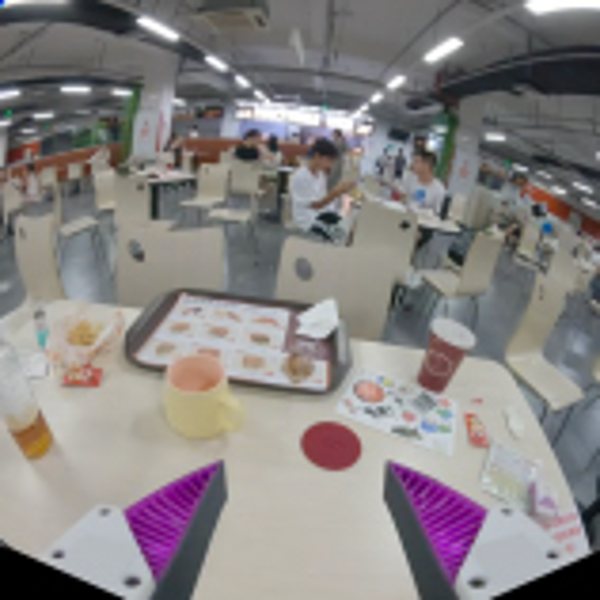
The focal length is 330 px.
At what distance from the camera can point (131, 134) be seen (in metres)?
6.26

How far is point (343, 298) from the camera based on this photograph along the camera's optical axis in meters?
0.97

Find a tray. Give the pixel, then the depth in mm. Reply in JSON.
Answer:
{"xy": [233, 339], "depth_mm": 643}

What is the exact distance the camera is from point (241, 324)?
0.70m

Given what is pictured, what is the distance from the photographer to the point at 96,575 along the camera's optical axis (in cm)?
4.6

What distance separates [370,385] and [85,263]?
351.3 centimetres

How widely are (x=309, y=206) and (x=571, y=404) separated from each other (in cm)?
226.9

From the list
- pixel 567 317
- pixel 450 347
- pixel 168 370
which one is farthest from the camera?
pixel 567 317

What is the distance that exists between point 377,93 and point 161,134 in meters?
5.02

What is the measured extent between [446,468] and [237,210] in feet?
9.87

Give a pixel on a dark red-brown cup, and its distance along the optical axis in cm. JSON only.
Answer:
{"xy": [442, 362], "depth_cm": 55.5}

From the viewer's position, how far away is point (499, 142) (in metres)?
6.22

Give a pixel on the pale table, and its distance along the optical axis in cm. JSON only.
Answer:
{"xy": [282, 548], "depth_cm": 29.8}

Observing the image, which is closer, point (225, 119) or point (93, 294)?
point (93, 294)

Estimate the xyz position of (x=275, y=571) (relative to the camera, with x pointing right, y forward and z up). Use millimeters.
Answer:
(-30, 270, -291)

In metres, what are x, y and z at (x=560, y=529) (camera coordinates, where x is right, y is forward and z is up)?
(0.419, 0.294, -0.345)

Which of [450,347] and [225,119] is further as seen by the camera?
[225,119]

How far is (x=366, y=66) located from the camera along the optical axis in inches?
223.52

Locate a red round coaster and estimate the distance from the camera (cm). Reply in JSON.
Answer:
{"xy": [332, 446], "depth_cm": 44.8}

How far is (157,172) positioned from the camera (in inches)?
108.30

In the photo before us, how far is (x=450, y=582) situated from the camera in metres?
0.05

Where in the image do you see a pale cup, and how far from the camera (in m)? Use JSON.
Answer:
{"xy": [199, 396], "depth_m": 0.393}
